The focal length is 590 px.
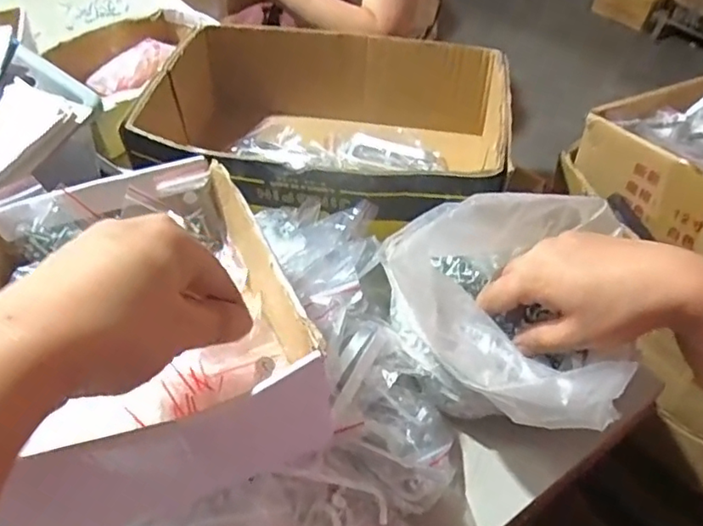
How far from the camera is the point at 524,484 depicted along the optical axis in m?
0.414

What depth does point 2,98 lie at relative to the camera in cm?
43.8

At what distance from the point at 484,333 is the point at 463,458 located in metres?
0.108

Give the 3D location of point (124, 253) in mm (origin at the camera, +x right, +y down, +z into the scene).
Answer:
(-87, -4, 225)

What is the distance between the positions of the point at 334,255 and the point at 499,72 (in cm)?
28.3

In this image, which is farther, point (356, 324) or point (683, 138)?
point (683, 138)

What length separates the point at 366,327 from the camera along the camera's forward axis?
44.7cm

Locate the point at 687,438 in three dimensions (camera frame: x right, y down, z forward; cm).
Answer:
(32.5, 17.0, 57.1)

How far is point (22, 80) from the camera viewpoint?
1.479ft

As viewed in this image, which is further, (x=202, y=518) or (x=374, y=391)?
(x=374, y=391)

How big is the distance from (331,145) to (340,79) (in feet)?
0.281

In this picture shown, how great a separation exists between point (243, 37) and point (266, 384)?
518mm

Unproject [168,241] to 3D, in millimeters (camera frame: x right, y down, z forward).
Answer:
(-75, -9, 242)

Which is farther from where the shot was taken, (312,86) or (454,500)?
(312,86)

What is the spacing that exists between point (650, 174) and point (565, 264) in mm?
262

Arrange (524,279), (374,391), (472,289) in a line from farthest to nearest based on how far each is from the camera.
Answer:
(472,289), (374,391), (524,279)

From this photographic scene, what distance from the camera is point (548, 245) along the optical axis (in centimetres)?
38.0

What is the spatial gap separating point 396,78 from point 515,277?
14.89 inches

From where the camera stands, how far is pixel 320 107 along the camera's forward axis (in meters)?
0.714

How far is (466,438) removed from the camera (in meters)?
0.440

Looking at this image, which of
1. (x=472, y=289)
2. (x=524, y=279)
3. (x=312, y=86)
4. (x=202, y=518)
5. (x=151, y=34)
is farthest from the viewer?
(x=151, y=34)

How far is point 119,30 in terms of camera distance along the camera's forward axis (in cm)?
75.6

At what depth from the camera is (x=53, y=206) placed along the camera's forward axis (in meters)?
0.398
